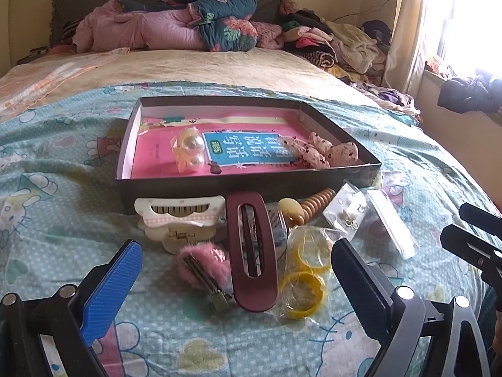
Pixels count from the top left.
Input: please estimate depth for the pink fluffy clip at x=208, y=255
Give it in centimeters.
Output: about 15.1 centimeters
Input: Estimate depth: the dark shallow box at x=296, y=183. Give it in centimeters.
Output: about 23.0 centimeters
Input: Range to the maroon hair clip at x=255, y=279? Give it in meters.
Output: about 0.150 meters
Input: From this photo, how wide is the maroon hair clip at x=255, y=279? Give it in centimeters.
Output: about 3.1 centimeters
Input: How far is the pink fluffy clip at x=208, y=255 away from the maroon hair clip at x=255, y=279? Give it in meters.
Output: about 0.036 meters
